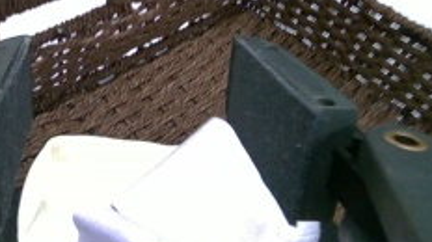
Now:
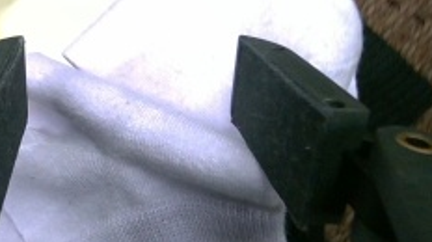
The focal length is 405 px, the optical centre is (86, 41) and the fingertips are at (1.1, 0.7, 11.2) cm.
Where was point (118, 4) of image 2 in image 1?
[151, 173]
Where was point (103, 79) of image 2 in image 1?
[141, 224]
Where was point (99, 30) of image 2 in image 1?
[138, 191]
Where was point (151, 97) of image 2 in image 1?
[177, 241]
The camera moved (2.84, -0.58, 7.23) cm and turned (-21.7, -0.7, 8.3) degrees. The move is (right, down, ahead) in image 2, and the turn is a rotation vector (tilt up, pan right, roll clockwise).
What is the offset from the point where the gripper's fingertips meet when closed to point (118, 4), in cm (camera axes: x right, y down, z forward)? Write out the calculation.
Same point in image 1: (151, 173)
Lens distortion: small
Without the rotation = (151, 173) rotated by (21.7, 0.7, -8.3) degrees = (160, 5)
Disparity in x = 160 - 118 = 42 px
Pixels from centre = 160 - 86 = 74 px
Depth = (focal length * move right - pixels from centre * move ahead) / disparity = (405 * 2.84 - 74 * 7.23) / 42 = (1150.2 - 535.02) / 42 = 615.18 / 42 = 14.6 cm
Right of the camera = (x - centre x) * depth / focal length = (118 - 86) * 14.6 / 405 = 1.2 cm
Down from the camera = (y - centre y) * depth / focal length = (4 - 41) * 14.6 / 405 = -1.3 cm
Offset = (right, down, depth) - fingertips = (1.2, -1.3, 14.6) - (1.1, 0.7, 11.2) = (0.1, -2.0, 3.4) cm
Between the fingers? no
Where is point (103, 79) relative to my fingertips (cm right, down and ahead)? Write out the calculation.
Same point in image 1: (141, 224)
Lens distortion: small
Without the rotation = (141, 224) rotated by (21.7, 0.7, -8.3) degrees = (154, 51)
Disparity in x = 154 - 103 = 51 px
Pixels from centre = 154 - 86 = 68 px
Depth = (focal length * move right - pixels from centre * move ahead) / disparity = (405 * 2.84 - 68 * 7.23) / 51 = (1150.2 - 491.64) / 51 = 658.56 / 51 = 12.9 cm
Right of the camera = (x - centre x) * depth / focal length = (103 - 86) * 12.9 / 405 = 0.5 cm
Down from the camera = (y - centre y) * depth / focal length = (79 - 41) * 12.9 / 405 = 1.2 cm
Offset = (right, down, depth) - fingertips = (0.5, 1.2, 12.9) - (1.1, 0.7, 11.2) = (-0.6, 0.5, 1.7) cm
Between the fingers? maybe
